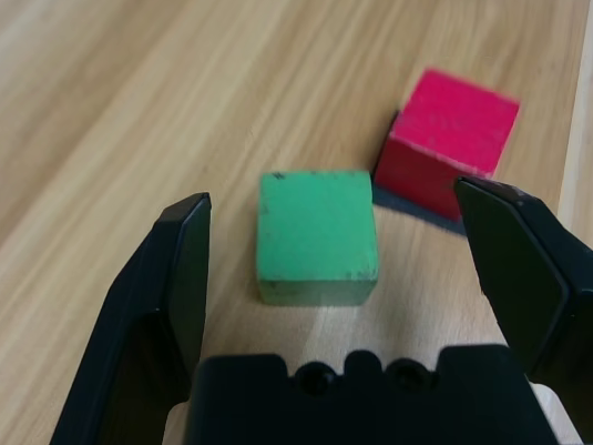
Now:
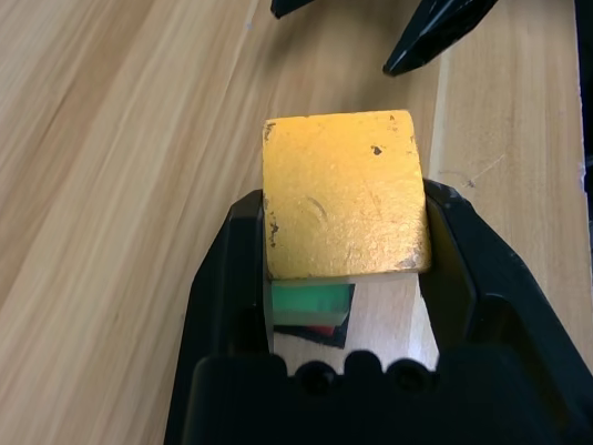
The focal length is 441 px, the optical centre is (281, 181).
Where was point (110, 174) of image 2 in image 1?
[212, 34]
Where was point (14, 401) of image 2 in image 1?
[81, 235]
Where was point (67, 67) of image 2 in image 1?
out of view
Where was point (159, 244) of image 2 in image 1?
[259, 105]
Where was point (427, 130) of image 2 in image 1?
[577, 34]
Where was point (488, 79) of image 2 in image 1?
out of view
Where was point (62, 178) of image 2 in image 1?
[160, 31]
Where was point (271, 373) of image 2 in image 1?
on the gripper
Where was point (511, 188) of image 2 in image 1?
out of view
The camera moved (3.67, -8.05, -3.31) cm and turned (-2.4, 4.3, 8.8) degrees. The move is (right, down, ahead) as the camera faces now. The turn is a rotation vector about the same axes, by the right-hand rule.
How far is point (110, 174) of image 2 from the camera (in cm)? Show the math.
In image 1: (212, 34)
Lens distortion: small
Without the rotation = (212, 34) rotated by (2.4, -4.3, -8.8) degrees = (152, 26)
Parallax in y = 26 − 174 = -148 px
Pixels from centre = 26 − 181 = -155 px
Depth = (focal length × move down − pixels from centre × move ahead) ÷ parallax = (441 × (-8.05) − (-155) × (-3.31)) ÷ (-148) = (-3550.05 − 513.05) ÷ (-148) = -4063.1 ÷ (-148) = 27.5 cm
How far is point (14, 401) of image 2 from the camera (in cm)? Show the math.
In image 1: (81, 235)
Lens distortion: small
Without the rotation = (81, 235) rotated by (2.4, -4.3, -8.8) degrees = (51, 251)
Parallax in y = 251 − 401 = -150 px
Pixels from centre = 251 − 181 = 70 px
Depth = (focal length × move down − pixels from centre × move ahead) ÷ parallax = (441 × (-8.05) − 70 × (-3.31)) ÷ (-150) = (-3550.05 − (-231.7)) ÷ (-150) = -3318.35 ÷ (-150) = 22.1 cm
